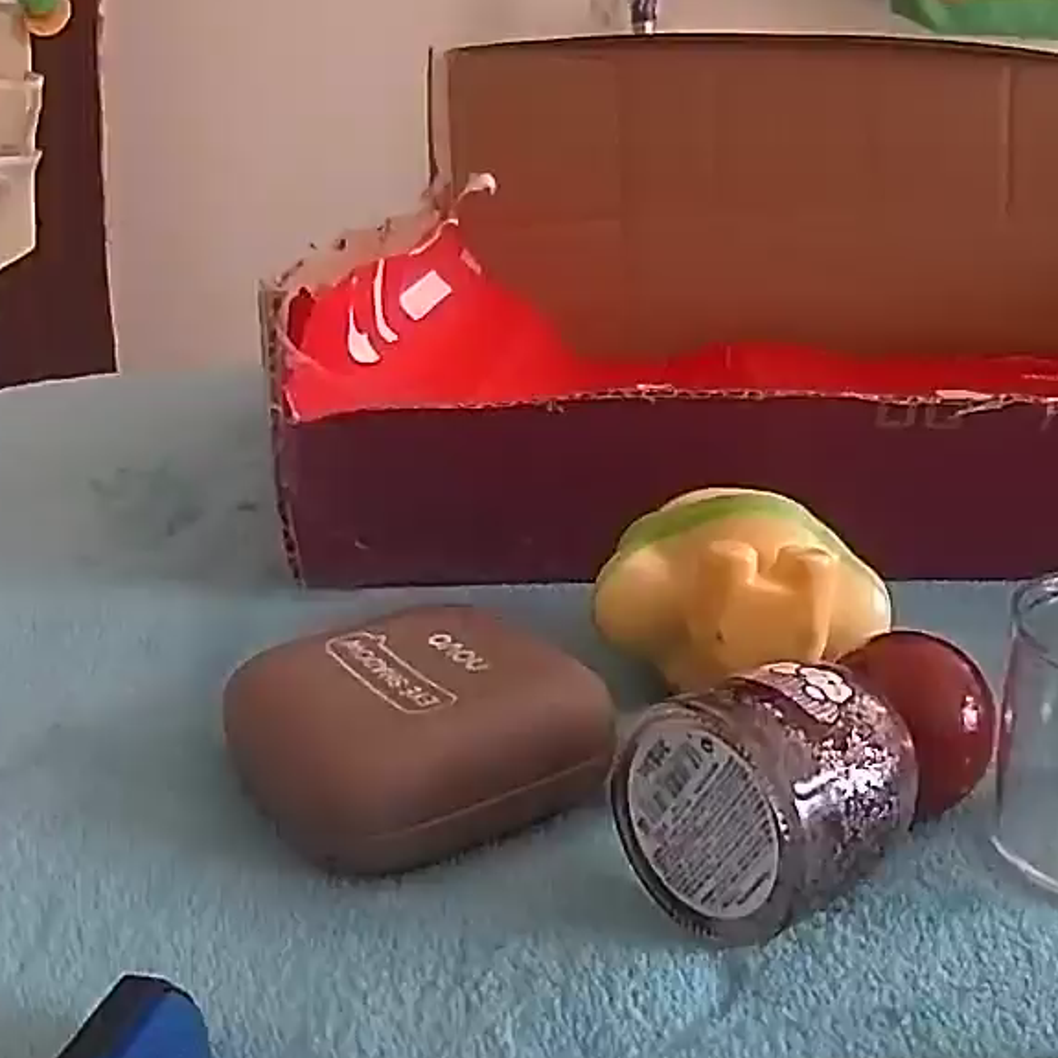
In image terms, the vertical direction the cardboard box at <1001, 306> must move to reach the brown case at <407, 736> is down.
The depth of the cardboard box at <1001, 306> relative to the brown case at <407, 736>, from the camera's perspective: farther.
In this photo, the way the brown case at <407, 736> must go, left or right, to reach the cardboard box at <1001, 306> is right.
